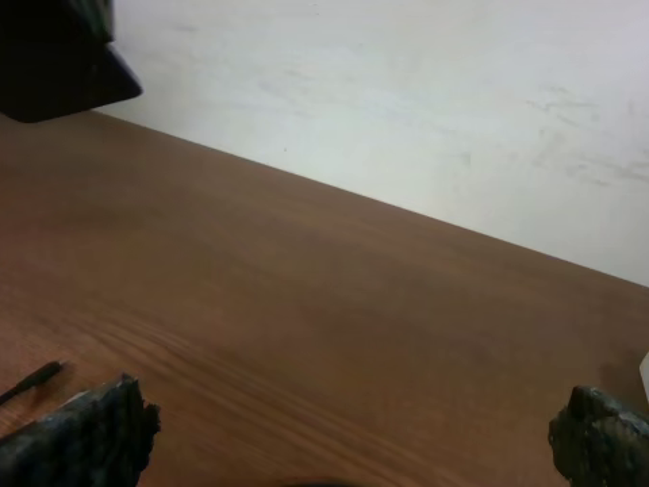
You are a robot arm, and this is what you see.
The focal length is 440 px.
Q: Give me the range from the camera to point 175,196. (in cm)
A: 56.9
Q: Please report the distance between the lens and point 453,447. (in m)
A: 0.297
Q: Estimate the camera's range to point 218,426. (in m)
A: 0.290
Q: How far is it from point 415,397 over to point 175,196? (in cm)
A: 39.1
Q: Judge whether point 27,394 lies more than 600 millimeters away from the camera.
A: no
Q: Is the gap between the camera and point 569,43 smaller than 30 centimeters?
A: no
